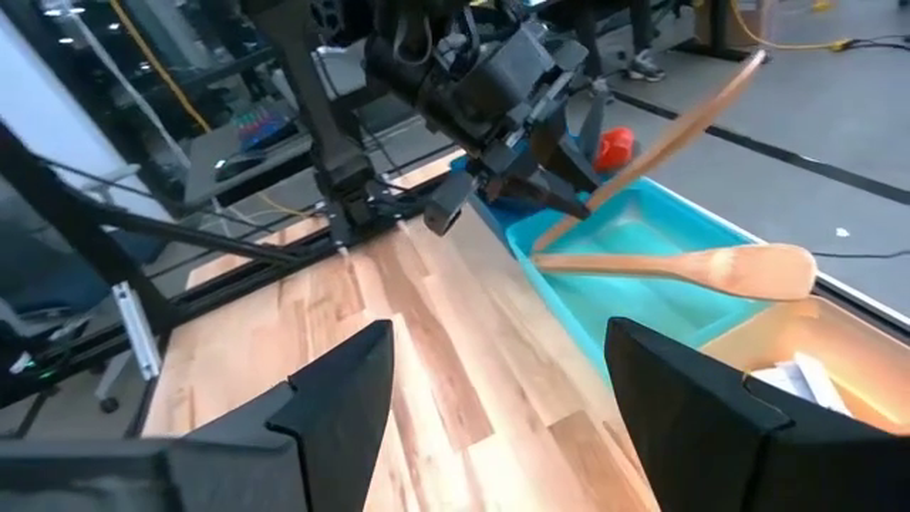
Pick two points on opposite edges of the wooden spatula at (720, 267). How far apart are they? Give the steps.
Real span ~ 23.8 cm
Opposite edges: (566, 254), (814, 275)
Span in pixels = sqrt((814 - 566)**2 + (275 - 254)**2) = 249 px
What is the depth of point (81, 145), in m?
2.828
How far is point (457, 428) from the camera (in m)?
0.446
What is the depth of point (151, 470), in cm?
3.5
